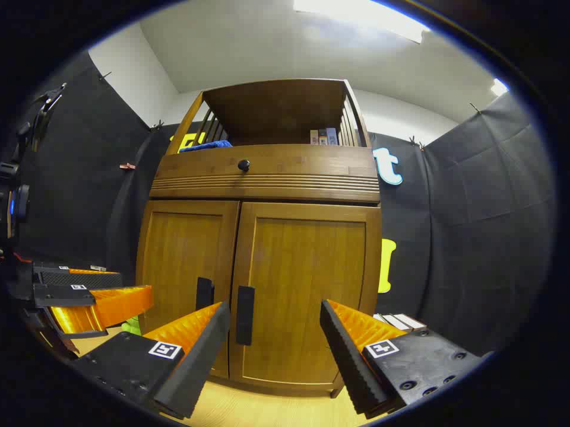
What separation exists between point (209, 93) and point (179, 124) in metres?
0.645

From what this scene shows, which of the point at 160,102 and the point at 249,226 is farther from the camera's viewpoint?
the point at 160,102

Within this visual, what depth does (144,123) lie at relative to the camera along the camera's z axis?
3.221 ft

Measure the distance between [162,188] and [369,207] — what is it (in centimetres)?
50.1

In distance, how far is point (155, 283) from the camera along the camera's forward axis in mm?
355

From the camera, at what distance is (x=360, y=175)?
37.2 cm

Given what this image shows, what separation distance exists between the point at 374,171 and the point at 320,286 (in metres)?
0.291

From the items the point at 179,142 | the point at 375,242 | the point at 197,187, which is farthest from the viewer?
the point at 179,142

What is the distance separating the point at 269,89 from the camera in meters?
0.617

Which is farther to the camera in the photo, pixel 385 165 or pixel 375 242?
pixel 385 165

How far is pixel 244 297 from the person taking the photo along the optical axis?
29.9 cm

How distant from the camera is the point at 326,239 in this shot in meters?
0.341

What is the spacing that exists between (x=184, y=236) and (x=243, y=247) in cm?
14.9

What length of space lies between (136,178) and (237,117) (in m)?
0.812

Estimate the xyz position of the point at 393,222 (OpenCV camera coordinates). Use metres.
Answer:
(0.579, 0.048, 0.890)

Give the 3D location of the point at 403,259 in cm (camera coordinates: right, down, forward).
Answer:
(62.8, 26.8, 83.6)

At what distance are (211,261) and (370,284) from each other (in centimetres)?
31.6

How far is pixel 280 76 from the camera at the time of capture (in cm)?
157.7

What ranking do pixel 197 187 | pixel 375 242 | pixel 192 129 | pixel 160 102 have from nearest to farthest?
pixel 375 242 < pixel 197 187 < pixel 192 129 < pixel 160 102

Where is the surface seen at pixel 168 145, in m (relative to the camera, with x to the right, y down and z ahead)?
(-0.764, -0.525, 1.014)

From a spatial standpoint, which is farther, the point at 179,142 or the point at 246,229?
the point at 179,142

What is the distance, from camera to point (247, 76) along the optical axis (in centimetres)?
157.0

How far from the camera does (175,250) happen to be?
0.376m
